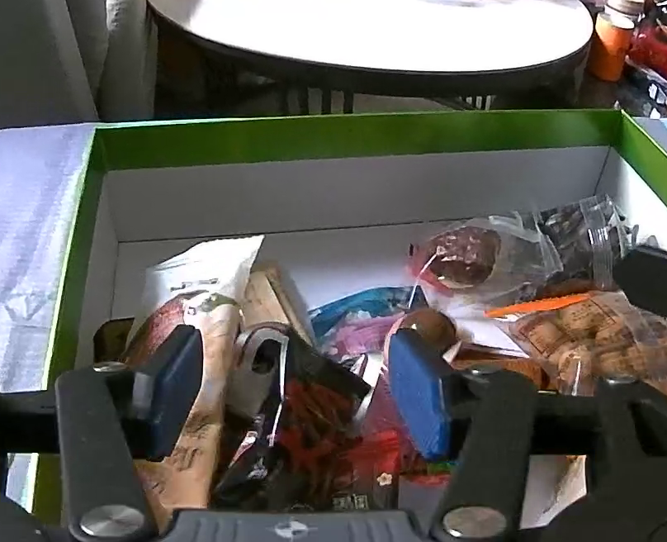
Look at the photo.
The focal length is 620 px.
Has the spot at pixel (595, 316) got more than 20 inches of space between it and the camera? no
Has the round white table @ (375, 28) got more than 74 inches of space between it and the camera? no
Has the green-rimmed white box @ (350, 127) got more than 8 inches of space between it and the camera? yes
Has the spot at pixel (264, 226) got more than 5 inches of space between it and the camera? yes
Has the spot at pixel (631, 399) got more than 5 inches of space between it and the camera? no
